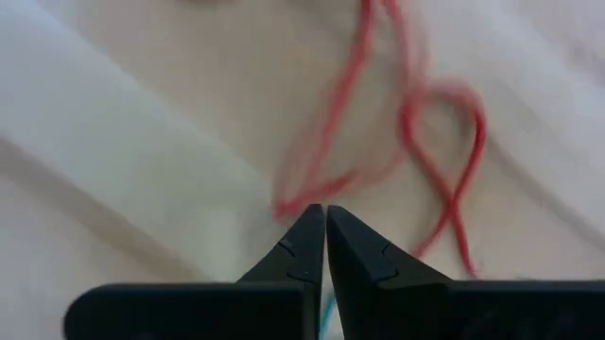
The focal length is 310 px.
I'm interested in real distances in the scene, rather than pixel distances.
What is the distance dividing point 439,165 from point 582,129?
4.9cm

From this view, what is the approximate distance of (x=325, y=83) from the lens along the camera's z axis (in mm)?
100

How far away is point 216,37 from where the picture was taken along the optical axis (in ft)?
0.32

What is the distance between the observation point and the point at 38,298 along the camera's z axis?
116 millimetres

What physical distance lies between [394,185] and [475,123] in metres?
0.03

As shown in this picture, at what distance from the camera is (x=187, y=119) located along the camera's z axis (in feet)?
0.34

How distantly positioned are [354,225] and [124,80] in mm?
87

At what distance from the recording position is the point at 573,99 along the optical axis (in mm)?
101

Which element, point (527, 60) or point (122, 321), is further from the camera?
point (527, 60)

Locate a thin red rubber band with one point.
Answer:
(415,142)

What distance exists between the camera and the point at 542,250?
0.11 m

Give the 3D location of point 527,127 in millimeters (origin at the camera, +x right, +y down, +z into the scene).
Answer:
(77, -14, 103)

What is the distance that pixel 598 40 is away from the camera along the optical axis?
9.7 cm

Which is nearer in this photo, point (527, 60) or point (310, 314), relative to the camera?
point (310, 314)

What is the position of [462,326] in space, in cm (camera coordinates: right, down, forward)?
(2.0, 1.9, 3.7)

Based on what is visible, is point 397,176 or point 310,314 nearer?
point 310,314

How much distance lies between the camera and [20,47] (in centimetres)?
9.7

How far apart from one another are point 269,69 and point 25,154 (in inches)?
3.50
